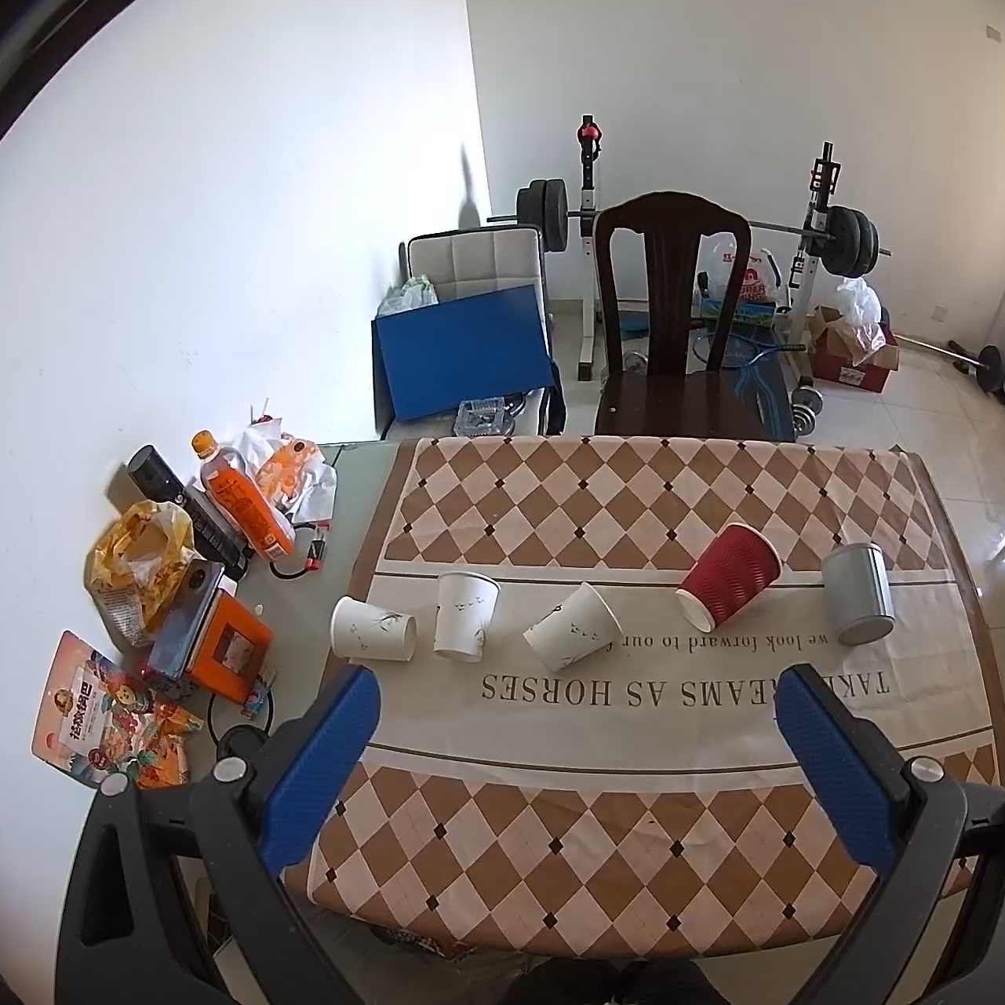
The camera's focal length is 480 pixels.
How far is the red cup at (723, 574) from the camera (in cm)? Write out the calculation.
True size ≈ 7.7 cm
Edges: (704, 551), (747, 602)
Apparent size = √((747 − 704)² + (602 − 551)²) = 67 px
Distance from the camera = focal length × true size / apparent size = 480 × 7.7 / 67 = 55.2 cm
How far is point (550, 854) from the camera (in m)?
0.408
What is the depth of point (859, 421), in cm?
185.8
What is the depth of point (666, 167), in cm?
175.9
